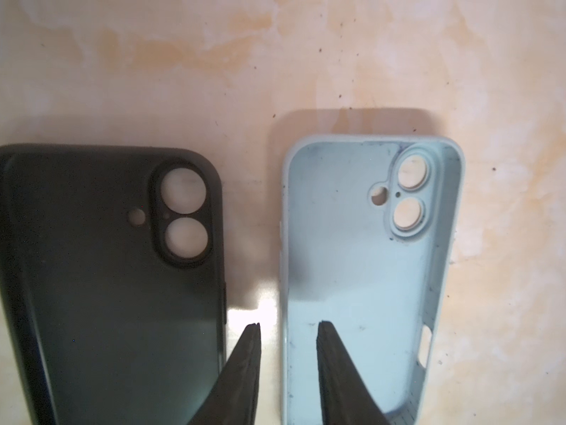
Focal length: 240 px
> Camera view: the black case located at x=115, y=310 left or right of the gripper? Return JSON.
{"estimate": "left"}
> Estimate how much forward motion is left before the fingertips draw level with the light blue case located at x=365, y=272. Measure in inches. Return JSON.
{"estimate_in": 1.1}
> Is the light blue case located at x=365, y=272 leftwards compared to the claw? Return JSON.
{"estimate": false}
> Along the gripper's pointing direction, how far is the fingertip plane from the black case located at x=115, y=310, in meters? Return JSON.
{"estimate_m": 0.006}
